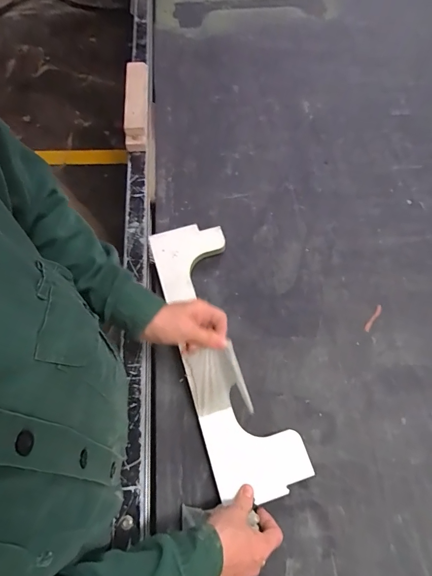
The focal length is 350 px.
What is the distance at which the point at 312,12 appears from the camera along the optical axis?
3.378 ft

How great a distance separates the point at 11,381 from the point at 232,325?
1.284 feet

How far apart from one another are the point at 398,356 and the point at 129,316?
42.5 centimetres

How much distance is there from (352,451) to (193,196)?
1.704 feet

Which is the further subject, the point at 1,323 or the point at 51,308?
the point at 51,308

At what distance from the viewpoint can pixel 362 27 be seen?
1035 mm

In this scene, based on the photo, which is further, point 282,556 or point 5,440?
point 282,556

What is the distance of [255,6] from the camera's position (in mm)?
1020

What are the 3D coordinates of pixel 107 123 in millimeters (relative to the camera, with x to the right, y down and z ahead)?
(-625, -945, 2015)

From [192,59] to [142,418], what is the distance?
0.913 meters

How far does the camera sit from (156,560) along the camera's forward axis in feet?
1.116

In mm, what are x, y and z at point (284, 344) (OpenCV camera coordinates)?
(111, 92, 569)

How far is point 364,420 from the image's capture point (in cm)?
51.7

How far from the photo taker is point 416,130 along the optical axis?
79.9cm

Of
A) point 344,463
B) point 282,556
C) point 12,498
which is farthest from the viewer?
point 344,463

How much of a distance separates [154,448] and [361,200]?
599 millimetres

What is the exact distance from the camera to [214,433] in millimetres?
496

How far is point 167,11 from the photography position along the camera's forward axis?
1023mm

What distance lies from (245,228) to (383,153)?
371 mm

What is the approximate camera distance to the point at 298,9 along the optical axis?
1030 mm

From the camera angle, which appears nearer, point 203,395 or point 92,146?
point 203,395

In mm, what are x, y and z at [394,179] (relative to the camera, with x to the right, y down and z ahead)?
(373, -227, 734)

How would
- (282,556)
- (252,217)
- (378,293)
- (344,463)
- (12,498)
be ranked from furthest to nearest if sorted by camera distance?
(252,217)
(378,293)
(344,463)
(282,556)
(12,498)
